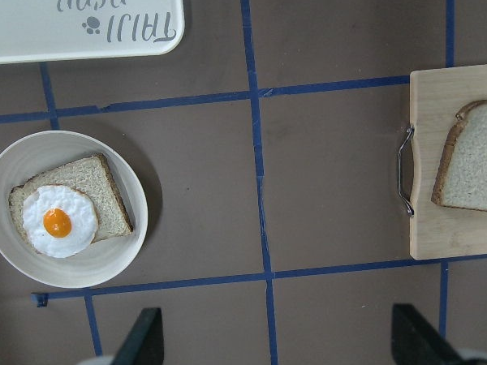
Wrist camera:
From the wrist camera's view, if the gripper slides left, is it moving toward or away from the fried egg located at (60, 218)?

toward

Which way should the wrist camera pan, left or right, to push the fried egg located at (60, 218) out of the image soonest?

right

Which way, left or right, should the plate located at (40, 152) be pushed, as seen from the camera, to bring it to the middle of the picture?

right

